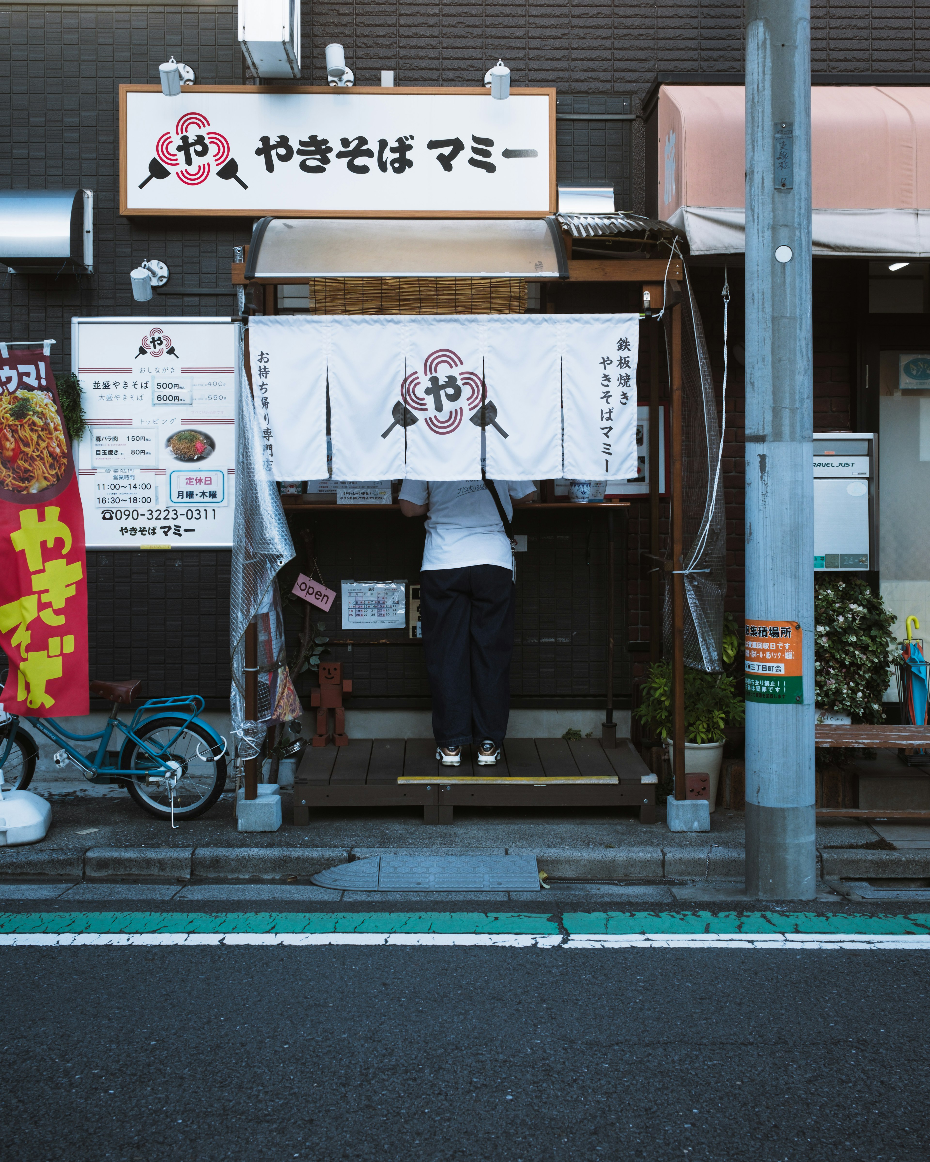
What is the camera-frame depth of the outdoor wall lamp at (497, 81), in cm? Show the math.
Edges: (499, 58), (499, 99)
True size parallel to the image plane ~ 29.5 cm
Size in pixels = 99 - 58 = 41 px
Focal length ~ 950 px
Distance = focal length * true size / size in pixels = 950 * 29.5 / 41 = 683.5 cm
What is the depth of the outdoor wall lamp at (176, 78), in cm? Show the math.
Edges: (172, 56), (172, 96)
True size parallel to the image plane ~ 28.5 cm
Size in pixels = 96 - 56 = 40 px
Distance = focal length * true size / size in pixels = 950 * 28.5 / 40 = 676.9 cm
